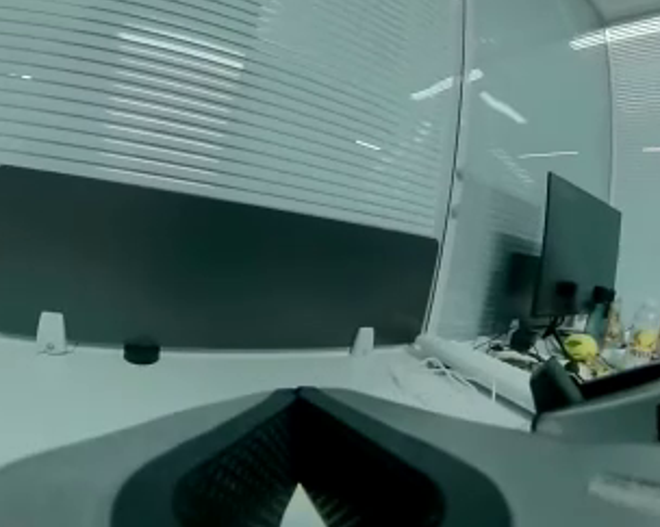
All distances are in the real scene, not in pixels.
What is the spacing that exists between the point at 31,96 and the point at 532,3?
4.688ft

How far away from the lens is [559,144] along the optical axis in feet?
3.333

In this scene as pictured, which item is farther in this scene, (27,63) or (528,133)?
(528,133)

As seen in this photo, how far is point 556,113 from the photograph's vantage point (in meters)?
0.989

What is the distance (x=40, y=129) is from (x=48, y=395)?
0.356m

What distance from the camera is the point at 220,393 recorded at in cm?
40.2

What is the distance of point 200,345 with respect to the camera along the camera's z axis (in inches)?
19.04

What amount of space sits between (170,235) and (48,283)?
0.186m

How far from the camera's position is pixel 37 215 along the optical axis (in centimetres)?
32.7

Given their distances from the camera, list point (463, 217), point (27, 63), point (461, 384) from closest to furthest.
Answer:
point (27, 63), point (461, 384), point (463, 217)

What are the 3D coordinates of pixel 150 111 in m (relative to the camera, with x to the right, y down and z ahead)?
(-0.258, -0.221, 0.402)

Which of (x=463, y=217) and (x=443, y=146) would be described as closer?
(x=443, y=146)

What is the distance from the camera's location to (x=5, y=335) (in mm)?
333

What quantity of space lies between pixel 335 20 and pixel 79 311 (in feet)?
2.166

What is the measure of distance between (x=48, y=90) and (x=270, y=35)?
0.362 meters

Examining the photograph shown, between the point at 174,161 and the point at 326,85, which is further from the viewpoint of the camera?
the point at 326,85

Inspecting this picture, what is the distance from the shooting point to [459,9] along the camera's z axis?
26.89 inches

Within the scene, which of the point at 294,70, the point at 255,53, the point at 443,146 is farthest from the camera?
the point at 443,146

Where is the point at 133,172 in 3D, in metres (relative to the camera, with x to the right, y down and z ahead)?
(-0.281, -0.130, 0.407)

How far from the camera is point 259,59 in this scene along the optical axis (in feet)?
1.536

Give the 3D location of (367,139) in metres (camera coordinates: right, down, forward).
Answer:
(0.077, -0.236, 0.603)

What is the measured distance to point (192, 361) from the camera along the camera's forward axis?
1.522 ft

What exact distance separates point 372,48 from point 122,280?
24.22 inches
